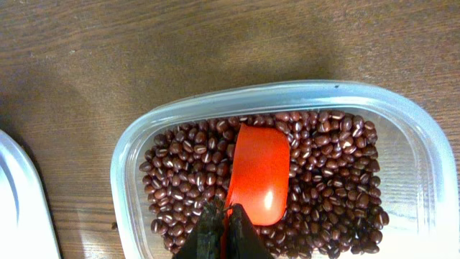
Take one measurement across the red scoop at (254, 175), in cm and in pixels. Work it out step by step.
Physical span ≈ 3.0 cm
Edge pixels: (231, 171), (288, 181)
Span in the image = sqrt((288 - 231)^2 + (181 - 171)^2) = 58 px
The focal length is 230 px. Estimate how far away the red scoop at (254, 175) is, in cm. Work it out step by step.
Depth = focal length * physical span / span in the image = 230 * 3.0 / 58 = 11.9 cm
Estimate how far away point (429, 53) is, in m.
0.150
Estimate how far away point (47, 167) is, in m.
0.234
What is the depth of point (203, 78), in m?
0.185
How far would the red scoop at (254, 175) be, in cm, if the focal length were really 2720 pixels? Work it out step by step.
Depth = focal length * physical span / span in the image = 2720 * 3.0 / 58 = 140.7 cm
